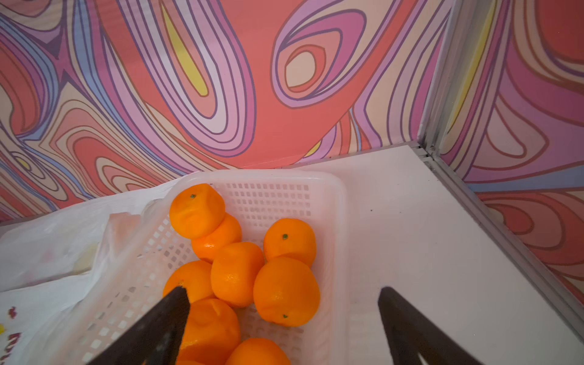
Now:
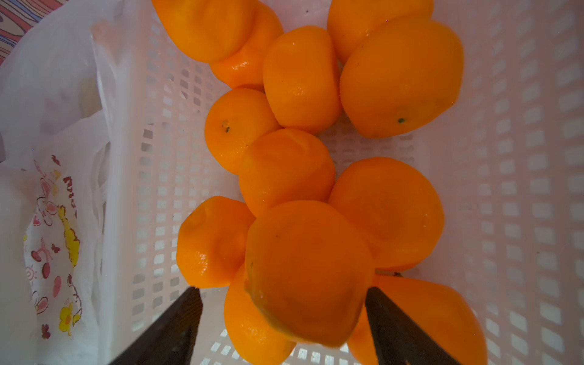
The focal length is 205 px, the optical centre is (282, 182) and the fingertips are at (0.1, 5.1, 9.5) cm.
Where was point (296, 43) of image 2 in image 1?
[235, 251]
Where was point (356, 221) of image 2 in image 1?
out of view
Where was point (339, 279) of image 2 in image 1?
out of view
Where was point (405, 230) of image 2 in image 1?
out of view
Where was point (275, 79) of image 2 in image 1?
[217, 266]
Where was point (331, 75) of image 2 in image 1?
[248, 275]
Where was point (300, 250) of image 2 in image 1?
out of view
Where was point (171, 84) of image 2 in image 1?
[156, 255]
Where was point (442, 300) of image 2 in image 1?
out of view
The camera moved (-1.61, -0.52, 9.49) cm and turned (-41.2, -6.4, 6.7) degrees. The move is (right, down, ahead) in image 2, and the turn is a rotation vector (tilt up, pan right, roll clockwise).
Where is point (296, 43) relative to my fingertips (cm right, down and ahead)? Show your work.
Match in image 1: (235, 251)
Lens distortion: small, but non-square pixels can throw off triangulation
Depth by eye ≈ 14.9 cm
Right of the camera ≈ 1.0 cm
Down from the camera ≈ -9.4 cm
From the fingertips = (right, down, depth) − fingertips = (1.0, -9.4, 14.9) − (0.1, 5.1, 9.5) = (0.9, -14.5, 5.4) cm
Would closing now pinch that exact spot? no
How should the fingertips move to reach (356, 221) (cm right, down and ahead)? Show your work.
Match in image 1: out of view, so can't triangulate
Depth by eye ≈ 13.2 cm
Right of the camera = (x − centre x) × depth ÷ focal length = (356 − 282) × 13.2 ÷ 205 = 4.8 cm
Down from the camera = (y − centre y) × depth ÷ focal length = (221 − 182) × 13.2 ÷ 205 = 2.5 cm
From the fingertips = (right, down, depth) − fingertips = (4.8, 2.5, 13.2) − (0.1, 5.1, 9.5) = (4.7, -2.6, 3.7) cm
Would closing now pinch that exact spot? no
